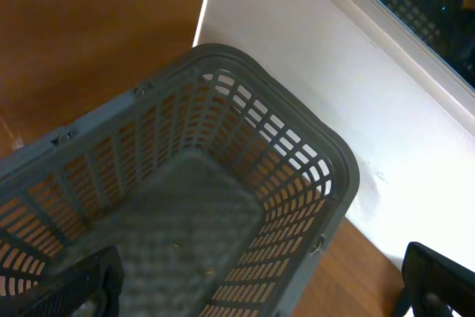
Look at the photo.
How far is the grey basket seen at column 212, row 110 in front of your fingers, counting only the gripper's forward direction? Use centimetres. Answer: Roughly 42.3 centimetres ahead of the tips.
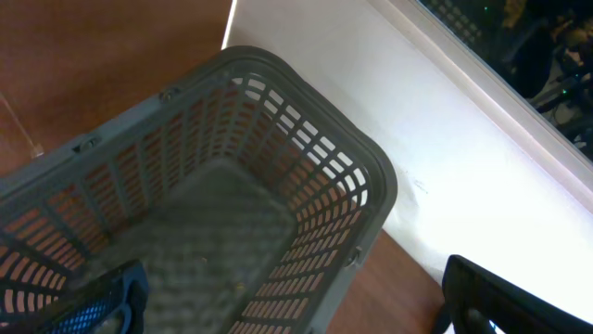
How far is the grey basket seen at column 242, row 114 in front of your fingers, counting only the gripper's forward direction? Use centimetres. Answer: Roughly 42.8 centimetres ahead of the tips.
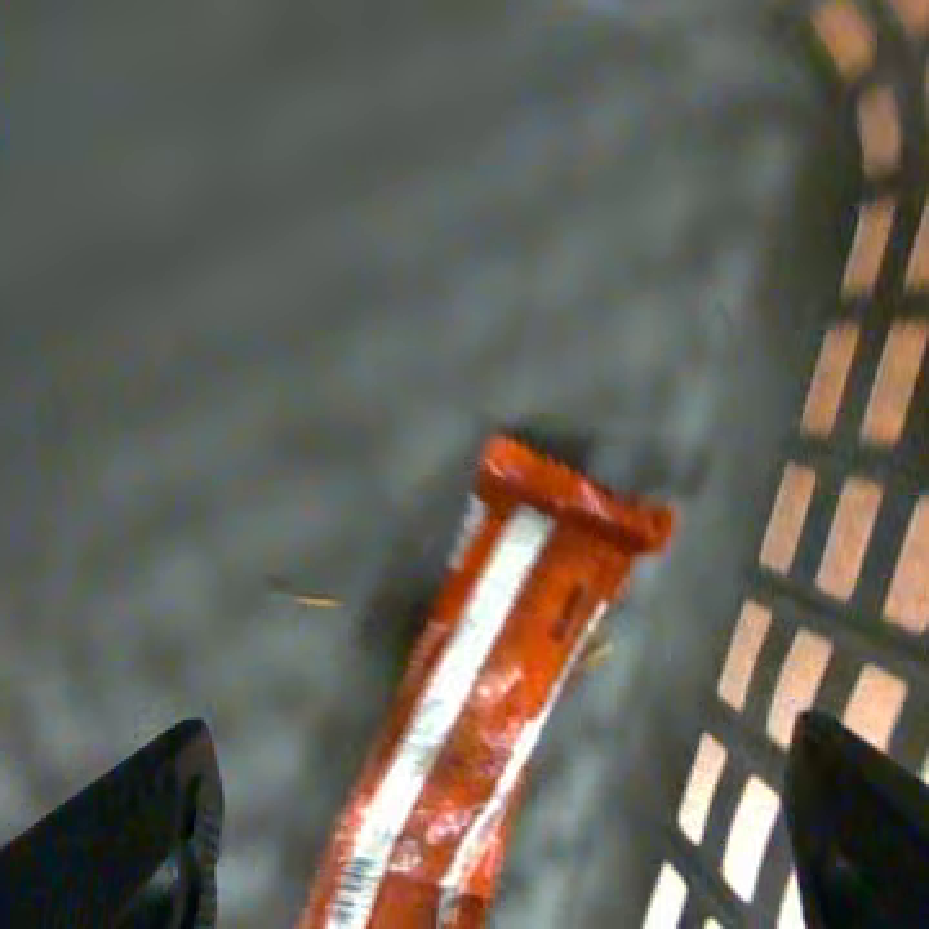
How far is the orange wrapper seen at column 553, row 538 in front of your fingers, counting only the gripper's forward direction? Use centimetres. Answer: Roughly 11.5 centimetres ahead of the tips.
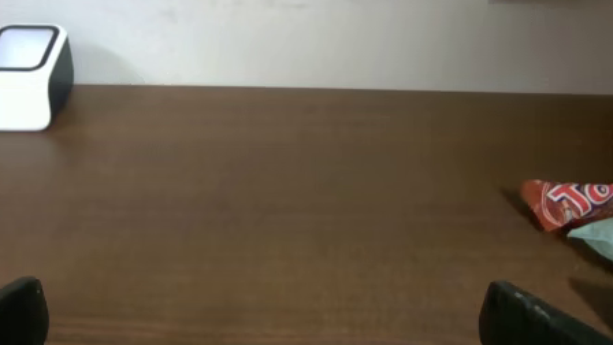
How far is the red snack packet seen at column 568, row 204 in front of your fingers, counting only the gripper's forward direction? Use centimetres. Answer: Roughly 24.2 centimetres ahead of the tips.
